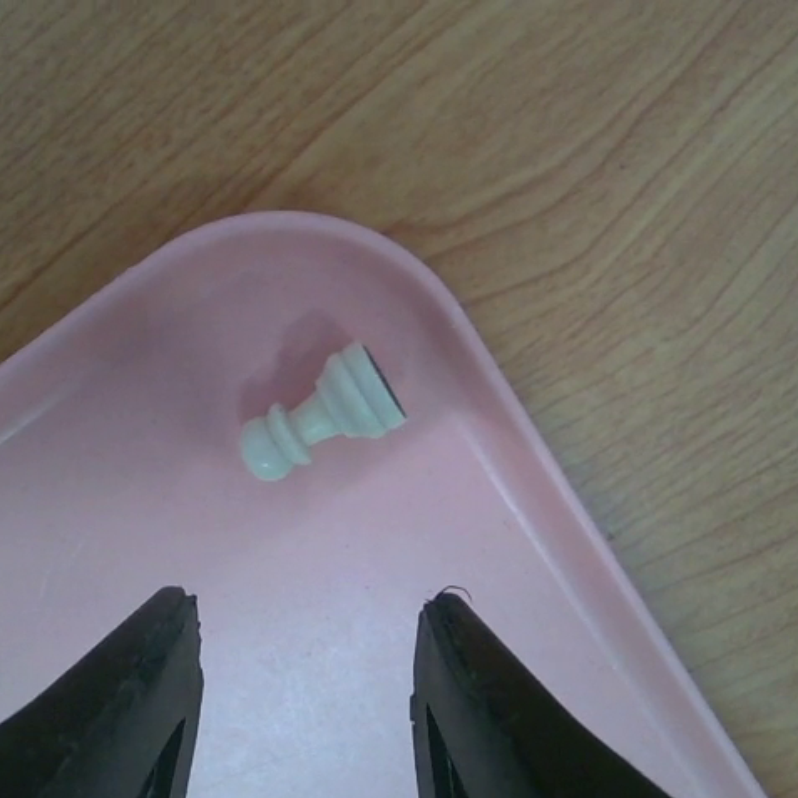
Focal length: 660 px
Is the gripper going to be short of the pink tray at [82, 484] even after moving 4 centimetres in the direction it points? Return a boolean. false
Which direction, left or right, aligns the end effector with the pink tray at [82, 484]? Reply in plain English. Left, as far as I can tell.
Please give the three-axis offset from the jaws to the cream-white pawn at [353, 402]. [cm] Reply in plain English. To get to the cream-white pawn at [353, 402]: 0.6 centimetres right, 2.6 centimetres up and 2.4 centimetres forward.
